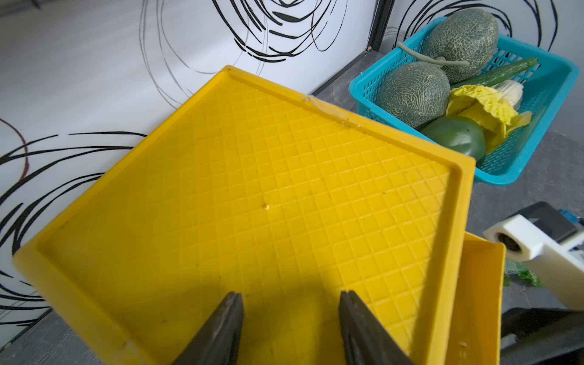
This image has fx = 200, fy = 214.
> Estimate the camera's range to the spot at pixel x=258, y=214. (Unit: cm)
11.9 cm.
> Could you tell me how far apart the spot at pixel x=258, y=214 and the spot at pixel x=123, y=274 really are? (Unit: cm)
7.4 cm.
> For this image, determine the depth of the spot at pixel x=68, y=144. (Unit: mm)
234 mm.
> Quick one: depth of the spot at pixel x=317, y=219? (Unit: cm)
11.7 cm.
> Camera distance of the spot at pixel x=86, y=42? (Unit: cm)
20.3 cm.
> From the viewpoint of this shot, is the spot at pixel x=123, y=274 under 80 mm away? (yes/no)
No.
